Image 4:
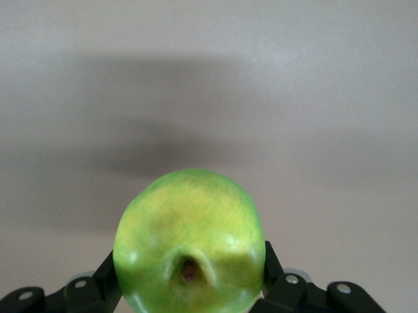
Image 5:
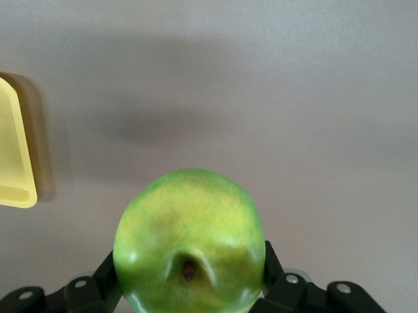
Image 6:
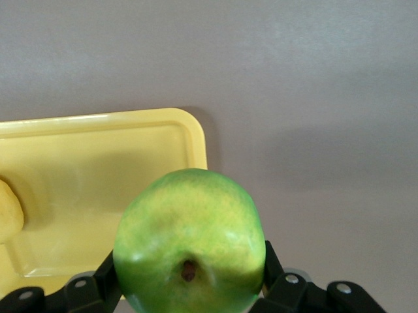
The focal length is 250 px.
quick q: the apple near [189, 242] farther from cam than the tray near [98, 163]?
no

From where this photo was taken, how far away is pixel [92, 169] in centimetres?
33 centimeters

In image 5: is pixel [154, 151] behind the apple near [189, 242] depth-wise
yes

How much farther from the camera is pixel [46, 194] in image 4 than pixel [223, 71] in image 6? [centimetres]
8 centimeters

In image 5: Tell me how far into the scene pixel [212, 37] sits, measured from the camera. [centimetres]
37 centimeters

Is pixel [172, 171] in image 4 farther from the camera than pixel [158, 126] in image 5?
no

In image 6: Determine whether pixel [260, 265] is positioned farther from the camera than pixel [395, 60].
no

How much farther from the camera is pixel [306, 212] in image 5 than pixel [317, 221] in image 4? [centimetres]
13 centimeters

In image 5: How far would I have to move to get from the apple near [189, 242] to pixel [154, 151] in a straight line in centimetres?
37 centimeters

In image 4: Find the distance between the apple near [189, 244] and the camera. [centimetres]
11 centimeters

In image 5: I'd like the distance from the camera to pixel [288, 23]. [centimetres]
36 centimeters

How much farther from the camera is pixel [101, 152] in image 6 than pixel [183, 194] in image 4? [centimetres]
20 centimeters

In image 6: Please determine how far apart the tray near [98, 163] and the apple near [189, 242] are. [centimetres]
25 centimeters

